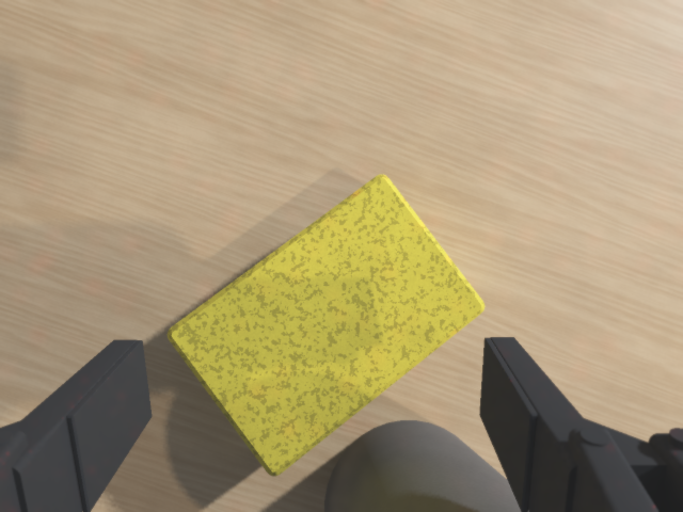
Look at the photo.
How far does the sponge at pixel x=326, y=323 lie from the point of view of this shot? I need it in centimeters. 18.9 centimeters.
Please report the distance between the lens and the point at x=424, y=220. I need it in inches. 8.9 inches.
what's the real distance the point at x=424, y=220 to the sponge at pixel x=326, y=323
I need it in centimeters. 6.9 centimeters.
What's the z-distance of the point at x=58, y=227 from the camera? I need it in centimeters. 21.5 centimeters.
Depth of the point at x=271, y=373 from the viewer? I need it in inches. 7.3 inches.
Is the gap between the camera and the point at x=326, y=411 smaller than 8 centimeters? No.
